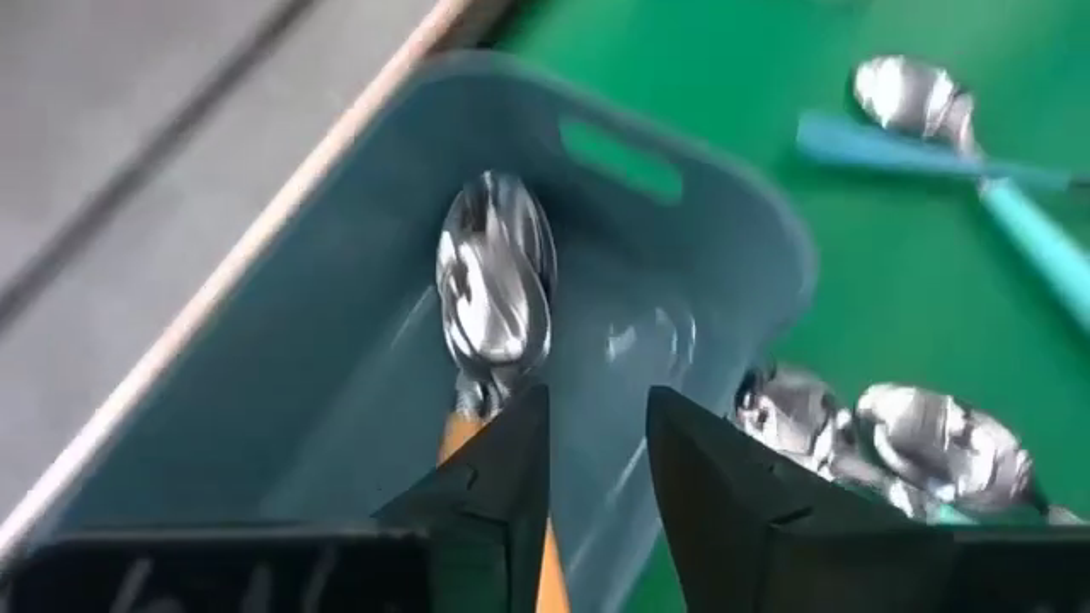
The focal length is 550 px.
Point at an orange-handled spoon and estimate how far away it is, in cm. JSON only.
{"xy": [494, 298], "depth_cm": 21.3}
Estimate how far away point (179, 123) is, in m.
1.28
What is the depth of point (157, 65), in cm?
133.7
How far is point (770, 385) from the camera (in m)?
0.20
